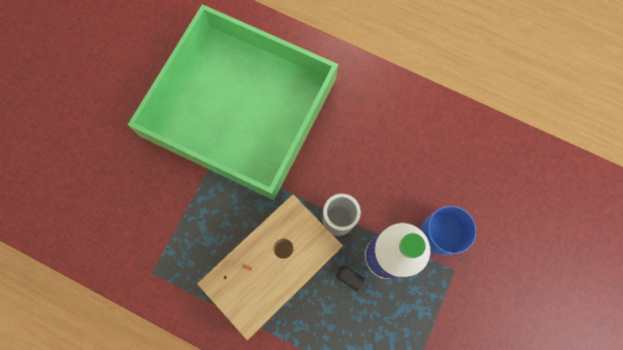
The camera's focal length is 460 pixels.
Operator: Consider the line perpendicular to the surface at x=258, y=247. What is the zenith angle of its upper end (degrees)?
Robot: 0
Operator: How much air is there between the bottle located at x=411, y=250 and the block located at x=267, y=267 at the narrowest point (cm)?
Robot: 4
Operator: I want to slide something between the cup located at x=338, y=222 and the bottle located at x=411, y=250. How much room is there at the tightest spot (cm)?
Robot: 3
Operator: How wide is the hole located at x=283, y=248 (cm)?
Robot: 3
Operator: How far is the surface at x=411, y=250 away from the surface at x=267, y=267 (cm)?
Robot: 22
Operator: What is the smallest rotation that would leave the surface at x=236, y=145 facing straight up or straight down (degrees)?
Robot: 0
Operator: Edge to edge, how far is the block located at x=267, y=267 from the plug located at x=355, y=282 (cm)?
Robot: 2
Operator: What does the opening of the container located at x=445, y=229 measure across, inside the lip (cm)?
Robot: 7
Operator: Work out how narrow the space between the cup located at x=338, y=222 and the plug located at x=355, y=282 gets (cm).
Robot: 5
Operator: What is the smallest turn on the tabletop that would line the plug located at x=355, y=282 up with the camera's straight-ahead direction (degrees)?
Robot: 61
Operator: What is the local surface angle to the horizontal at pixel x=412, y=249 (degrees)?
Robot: 0
